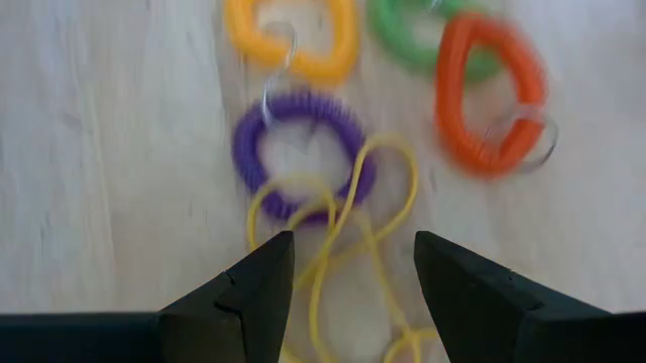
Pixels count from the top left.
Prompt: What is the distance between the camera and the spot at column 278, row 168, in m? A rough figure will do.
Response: The depth is 0.12 m.

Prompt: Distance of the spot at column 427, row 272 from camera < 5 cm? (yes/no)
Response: no

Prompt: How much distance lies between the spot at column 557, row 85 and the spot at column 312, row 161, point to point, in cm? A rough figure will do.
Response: 11 cm or so.

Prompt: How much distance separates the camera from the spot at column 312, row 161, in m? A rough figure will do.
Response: I'd estimate 0.12 m.

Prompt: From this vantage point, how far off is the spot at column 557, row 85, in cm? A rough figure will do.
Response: Around 13 cm.

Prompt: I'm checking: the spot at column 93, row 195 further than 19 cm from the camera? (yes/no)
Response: no

